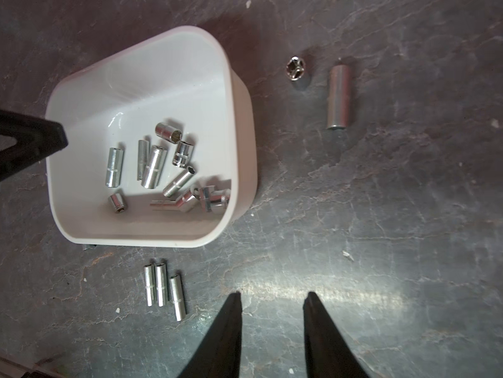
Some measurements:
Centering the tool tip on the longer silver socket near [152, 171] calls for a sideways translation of 15 cm left.
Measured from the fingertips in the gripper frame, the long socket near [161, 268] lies 14 cm left, 12 cm down and 13 cm forward.
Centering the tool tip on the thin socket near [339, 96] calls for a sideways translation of 6 cm right.
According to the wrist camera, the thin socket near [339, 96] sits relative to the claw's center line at 7 cm up.
